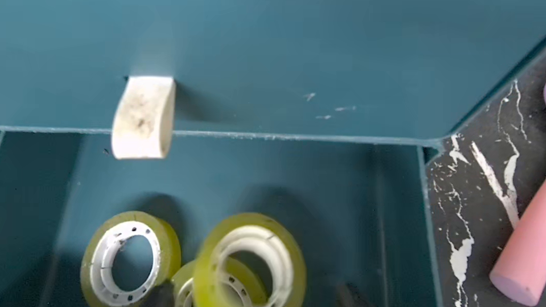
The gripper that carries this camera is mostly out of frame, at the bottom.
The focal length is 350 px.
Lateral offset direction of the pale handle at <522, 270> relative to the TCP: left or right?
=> right
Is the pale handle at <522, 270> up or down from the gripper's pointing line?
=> down
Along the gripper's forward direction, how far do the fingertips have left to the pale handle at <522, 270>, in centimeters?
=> 8.6 centimeters
